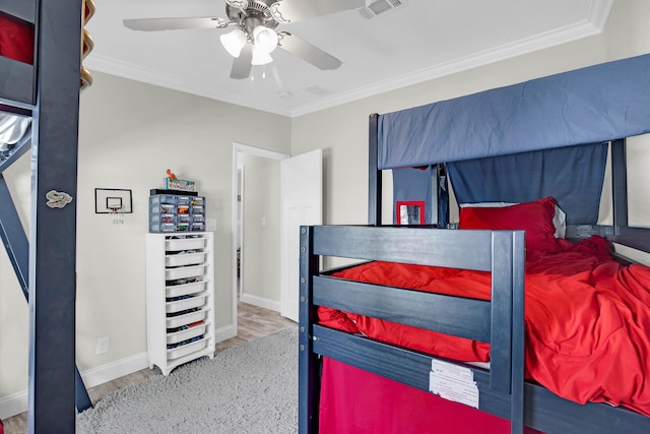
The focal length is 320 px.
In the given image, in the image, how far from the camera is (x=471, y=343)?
911mm

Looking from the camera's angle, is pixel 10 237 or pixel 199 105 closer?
pixel 10 237

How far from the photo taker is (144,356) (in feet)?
8.93

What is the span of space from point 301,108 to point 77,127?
11.1 ft

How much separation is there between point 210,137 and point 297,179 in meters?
1.06

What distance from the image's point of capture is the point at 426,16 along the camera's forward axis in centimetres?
212

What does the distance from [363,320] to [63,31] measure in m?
1.12

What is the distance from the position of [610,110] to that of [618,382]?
93 cm

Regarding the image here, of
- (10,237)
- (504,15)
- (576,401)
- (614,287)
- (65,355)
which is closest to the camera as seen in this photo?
(65,355)

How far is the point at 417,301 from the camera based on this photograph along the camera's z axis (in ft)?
3.16

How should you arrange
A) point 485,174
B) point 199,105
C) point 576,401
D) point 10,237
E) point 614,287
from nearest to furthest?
point 576,401
point 614,287
point 10,237
point 485,174
point 199,105

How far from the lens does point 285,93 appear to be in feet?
11.1

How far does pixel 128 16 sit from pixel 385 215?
2546 mm

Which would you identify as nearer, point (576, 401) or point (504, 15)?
point (576, 401)

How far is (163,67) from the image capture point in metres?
2.73

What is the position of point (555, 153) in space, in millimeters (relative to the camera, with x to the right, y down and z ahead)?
(1632, -447, 2252)

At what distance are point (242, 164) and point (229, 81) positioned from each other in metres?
1.69

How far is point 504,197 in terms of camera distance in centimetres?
245

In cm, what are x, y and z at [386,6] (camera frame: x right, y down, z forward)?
(39, -132, 199)

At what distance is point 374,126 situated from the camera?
6.03 ft

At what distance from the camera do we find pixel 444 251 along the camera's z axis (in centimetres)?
91

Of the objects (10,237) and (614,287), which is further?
(10,237)

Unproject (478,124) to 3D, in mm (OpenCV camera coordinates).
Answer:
(694, -417, 1433)
